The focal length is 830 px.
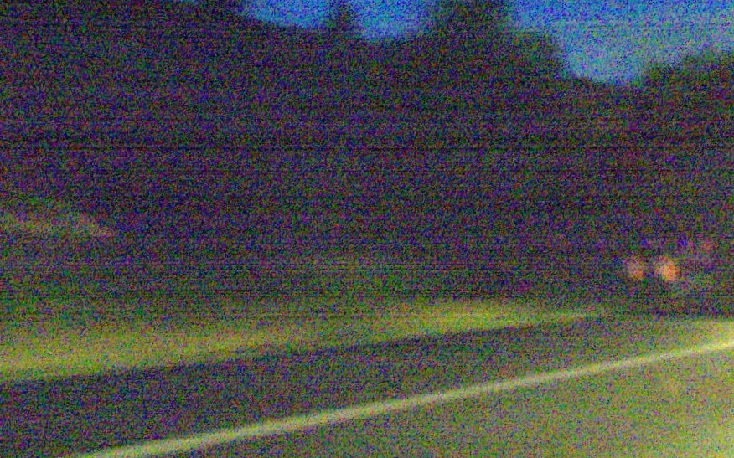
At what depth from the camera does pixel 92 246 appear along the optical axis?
14.0 m

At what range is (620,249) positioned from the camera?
23.1 m

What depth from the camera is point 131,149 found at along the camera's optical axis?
705 inches

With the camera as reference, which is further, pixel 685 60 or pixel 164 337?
pixel 685 60

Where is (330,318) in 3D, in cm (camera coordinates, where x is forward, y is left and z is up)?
(1363, 60, -142)

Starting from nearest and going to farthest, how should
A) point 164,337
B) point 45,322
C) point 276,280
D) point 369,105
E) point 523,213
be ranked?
1. point 164,337
2. point 45,322
3. point 276,280
4. point 523,213
5. point 369,105

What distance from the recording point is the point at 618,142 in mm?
30390

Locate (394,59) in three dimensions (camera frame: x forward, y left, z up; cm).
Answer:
(2945, -96, 577)

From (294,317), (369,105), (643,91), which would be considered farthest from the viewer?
(643,91)

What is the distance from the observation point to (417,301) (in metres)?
13.2

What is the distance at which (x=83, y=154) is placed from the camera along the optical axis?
1660 centimetres

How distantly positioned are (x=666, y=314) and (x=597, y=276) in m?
6.56

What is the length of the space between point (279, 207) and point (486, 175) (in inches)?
354

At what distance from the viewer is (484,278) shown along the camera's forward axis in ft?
58.4

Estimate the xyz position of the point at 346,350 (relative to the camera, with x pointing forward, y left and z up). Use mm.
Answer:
(9568, 237, -1341)

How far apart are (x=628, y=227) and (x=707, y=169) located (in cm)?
916

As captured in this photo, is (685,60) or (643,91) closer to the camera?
(643,91)

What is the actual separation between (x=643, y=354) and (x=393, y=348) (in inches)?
113

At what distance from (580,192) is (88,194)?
16110 mm

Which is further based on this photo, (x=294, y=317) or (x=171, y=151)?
(x=171, y=151)

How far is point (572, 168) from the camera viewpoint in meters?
28.6

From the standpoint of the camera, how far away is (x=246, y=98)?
22.8 m

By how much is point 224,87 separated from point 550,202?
10088mm
